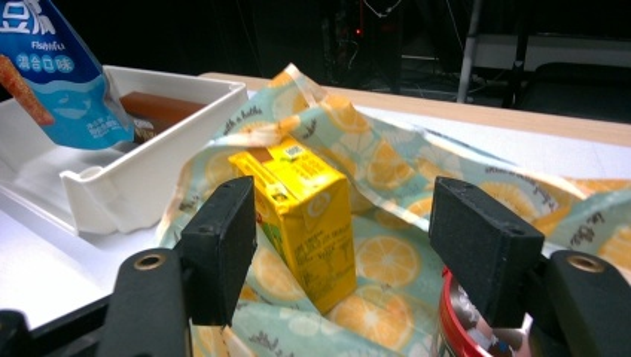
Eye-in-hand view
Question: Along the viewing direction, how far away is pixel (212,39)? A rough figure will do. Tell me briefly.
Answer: Close to 61 inches.

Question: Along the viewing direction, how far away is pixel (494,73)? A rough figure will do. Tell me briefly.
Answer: Close to 69 inches.

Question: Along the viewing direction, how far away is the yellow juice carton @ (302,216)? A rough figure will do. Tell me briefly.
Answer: Close to 6 inches.

